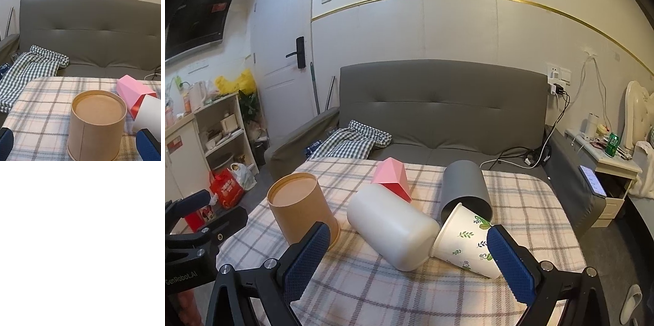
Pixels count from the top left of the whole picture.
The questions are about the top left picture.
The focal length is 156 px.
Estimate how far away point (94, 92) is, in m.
0.228
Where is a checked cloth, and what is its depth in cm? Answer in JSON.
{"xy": [26, 74], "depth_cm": 77.5}
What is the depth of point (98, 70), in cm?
94.0
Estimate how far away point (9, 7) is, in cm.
101.2
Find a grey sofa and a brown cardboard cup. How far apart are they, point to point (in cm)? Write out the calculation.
Grey sofa: at (99, 44), depth ~ 94.5 cm
Brown cardboard cup: at (95, 127), depth ~ 17.0 cm
Difference in the image plane ~ 33.5 cm
Depth difference = 94.5 - 17.0 = 77.5 cm
Distance = sqrt(difference in the image plane**2 + depth difference**2) = sqrt(33.5**2 + 77.5**2) = 84.4 cm
